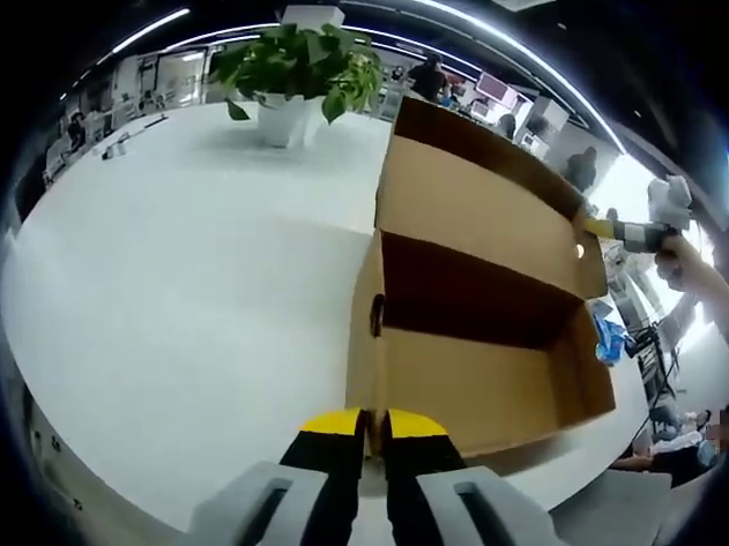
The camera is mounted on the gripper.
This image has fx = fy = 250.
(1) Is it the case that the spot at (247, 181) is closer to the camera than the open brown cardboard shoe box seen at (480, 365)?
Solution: No.
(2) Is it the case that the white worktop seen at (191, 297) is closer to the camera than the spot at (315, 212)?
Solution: Yes.
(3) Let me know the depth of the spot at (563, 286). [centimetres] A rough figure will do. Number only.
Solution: 21
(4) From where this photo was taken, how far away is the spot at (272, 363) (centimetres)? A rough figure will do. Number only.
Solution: 18
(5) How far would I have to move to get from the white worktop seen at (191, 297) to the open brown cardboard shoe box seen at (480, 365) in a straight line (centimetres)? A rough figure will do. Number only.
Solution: 29
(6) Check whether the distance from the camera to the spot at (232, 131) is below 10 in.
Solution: No.
